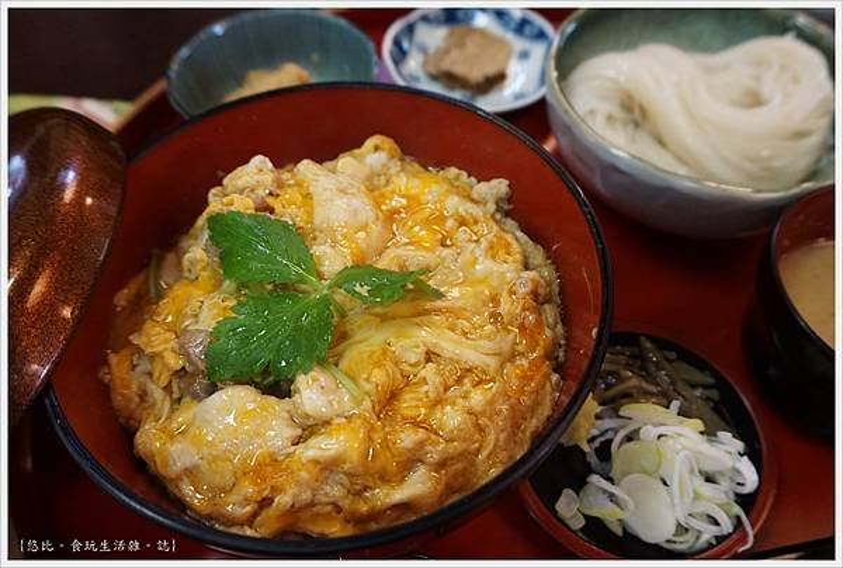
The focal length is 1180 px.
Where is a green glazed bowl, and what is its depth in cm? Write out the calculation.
Pixel: (647, 177)
Opposite edges: (582, 11), (765, 228)
Apparent size = sqrt((765 - 582)^2 + (228 - 11)^2) = 284 px
Actual size: about 11.1 cm
Depth = focal length * actual size / apparent size = 1180 * 11.1 / 284 = 46.1 cm
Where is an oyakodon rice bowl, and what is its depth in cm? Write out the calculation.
Pixel: (377, 363)
Opposite edges: (120, 418), (554, 279)
Apparent size = sqrt((554 - 120)^2 + (418 - 279)^2) = 456 px
Actual size: about 14.1 cm
Depth = focal length * actual size / apparent size = 1180 * 14.1 / 456 = 36.5 cm
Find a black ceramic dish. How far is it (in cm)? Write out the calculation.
Pixel: (578, 473)
Opposite edges: (544, 526), (755, 425)
Apparent size = sqrt((755 - 544)^2 + (526 - 425)^2) = 234 px
Actual size: about 8.0 cm
Depth = focal length * actual size / apparent size = 1180 * 8.0 / 234 = 40.3 cm
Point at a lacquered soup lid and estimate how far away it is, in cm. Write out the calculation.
Pixel: (55, 235)
Opposite edges: (13, 423), (72, 114)
Apparent size = sqrt((72 - 13)^2 + (423 - 114)^2) = 315 px
Actual size: about 10.1 cm
Depth = focal length * actual size / apparent size = 1180 * 10.1 / 315 = 37.8 cm
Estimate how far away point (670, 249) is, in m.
0.482
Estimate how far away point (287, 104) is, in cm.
42.2
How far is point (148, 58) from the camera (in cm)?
58.7
